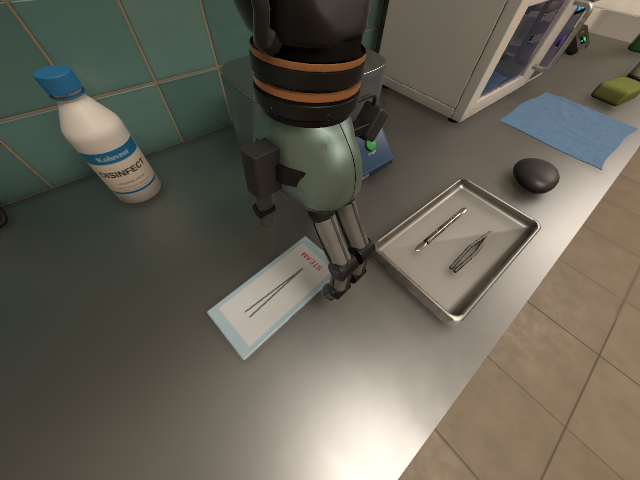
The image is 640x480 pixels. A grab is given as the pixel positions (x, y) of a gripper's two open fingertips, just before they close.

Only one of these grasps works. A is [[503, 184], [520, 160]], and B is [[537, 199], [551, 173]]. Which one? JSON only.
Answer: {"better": "B", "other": "slips"}

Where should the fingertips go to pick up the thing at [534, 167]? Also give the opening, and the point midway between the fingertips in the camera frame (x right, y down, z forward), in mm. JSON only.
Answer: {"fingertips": [[504, 166], [557, 194]], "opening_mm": 88, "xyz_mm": [355, -102, 418]}

